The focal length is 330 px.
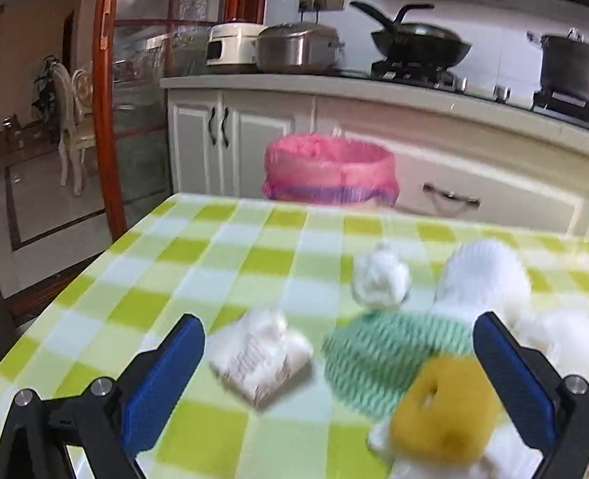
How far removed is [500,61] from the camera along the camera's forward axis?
0.857 meters

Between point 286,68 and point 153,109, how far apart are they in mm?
708

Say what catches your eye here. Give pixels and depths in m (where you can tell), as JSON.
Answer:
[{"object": "pink bag", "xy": [329, 166], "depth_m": 0.513}, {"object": "folded printed paper packet", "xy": [260, 357], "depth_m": 0.210}, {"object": "green mesh cloth", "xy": [394, 349]}, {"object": "small white crumpled ball", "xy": [380, 277], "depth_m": 0.300}, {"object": "wood-framed glass door", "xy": [149, 62]}, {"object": "yellow sponge", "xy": [441, 412], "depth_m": 0.144}]

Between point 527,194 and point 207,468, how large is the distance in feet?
2.195

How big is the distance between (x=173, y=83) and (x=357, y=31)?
78.4 centimetres

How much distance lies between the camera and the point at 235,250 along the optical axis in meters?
0.409

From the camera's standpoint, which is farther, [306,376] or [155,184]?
[155,184]

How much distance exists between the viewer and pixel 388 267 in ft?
0.987

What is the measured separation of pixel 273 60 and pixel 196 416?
1.141 metres

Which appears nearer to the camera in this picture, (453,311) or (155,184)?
(453,311)

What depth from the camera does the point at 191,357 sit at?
4.19 inches

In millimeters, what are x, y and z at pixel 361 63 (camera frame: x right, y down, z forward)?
(263, -736, 1206)

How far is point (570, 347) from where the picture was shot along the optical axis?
18.5 centimetres

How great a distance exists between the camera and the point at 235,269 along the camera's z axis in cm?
37.3

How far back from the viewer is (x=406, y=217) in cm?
50.8

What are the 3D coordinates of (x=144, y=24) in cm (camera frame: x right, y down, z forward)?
(-70.5, -92.4, 111.0)

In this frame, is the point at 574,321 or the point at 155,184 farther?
the point at 155,184

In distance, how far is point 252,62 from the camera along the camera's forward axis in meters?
1.194
